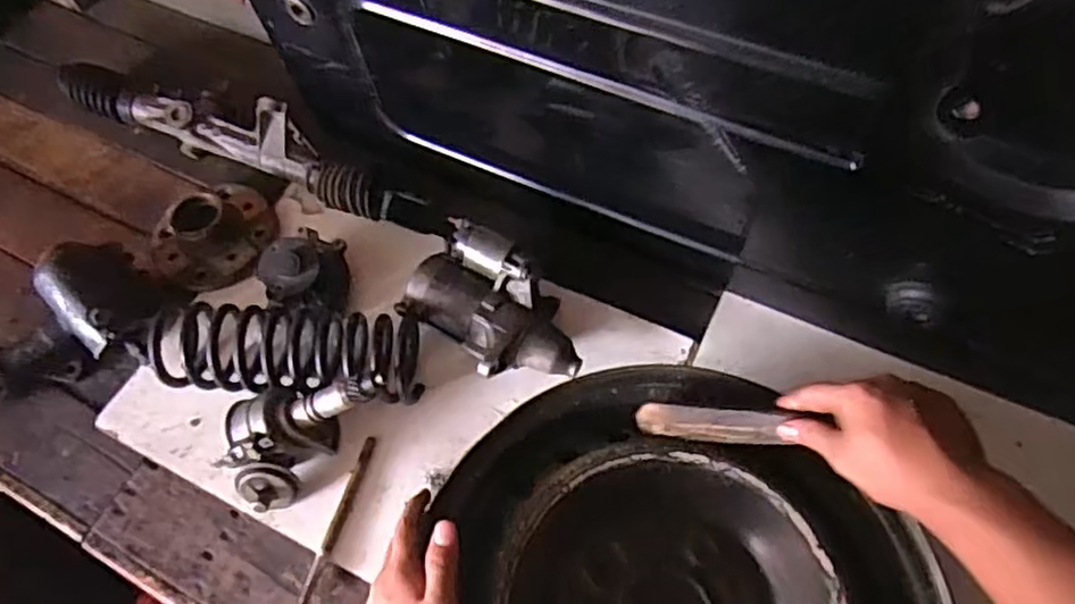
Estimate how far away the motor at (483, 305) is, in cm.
76.6
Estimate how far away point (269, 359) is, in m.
0.708
